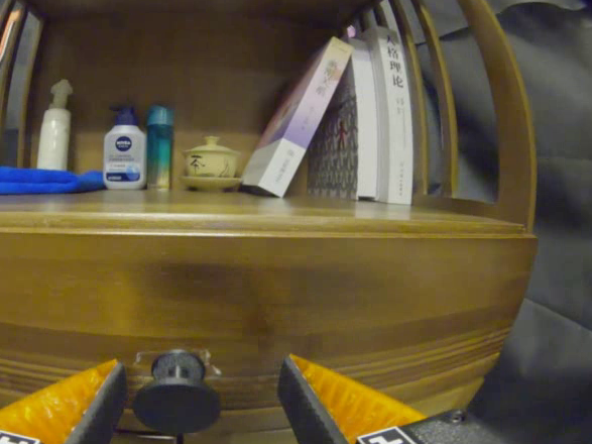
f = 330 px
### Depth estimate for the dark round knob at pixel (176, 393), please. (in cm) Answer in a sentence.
The camera sees the dark round knob at pixel (176, 393) at a depth of 10.5cm.

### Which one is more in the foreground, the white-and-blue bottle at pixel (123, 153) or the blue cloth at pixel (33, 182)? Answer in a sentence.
Of the white-and-blue bottle at pixel (123, 153) and the blue cloth at pixel (33, 182), the shallower in depth is the blue cloth.

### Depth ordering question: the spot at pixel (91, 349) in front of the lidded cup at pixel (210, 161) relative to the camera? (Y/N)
Y.

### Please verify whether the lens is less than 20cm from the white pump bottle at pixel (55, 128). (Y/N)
N.

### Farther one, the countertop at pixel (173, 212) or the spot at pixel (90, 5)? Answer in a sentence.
Between the countertop at pixel (173, 212) and the spot at pixel (90, 5), the object deeper in the scene is the spot at pixel (90, 5).

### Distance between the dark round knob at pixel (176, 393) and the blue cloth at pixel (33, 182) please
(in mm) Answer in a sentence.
Taking depth into account, the dark round knob at pixel (176, 393) and the blue cloth at pixel (33, 182) are 329mm apart.

